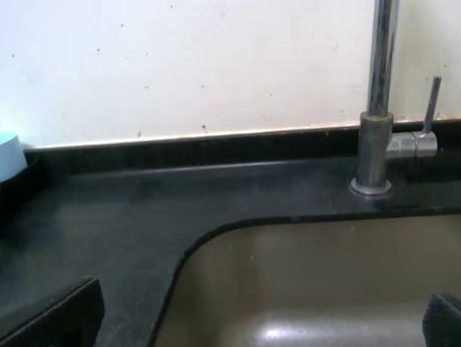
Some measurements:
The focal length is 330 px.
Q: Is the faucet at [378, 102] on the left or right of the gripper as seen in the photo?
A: right
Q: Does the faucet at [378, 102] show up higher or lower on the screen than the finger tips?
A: higher
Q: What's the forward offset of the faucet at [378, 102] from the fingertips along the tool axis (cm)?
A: 30.4 centimetres
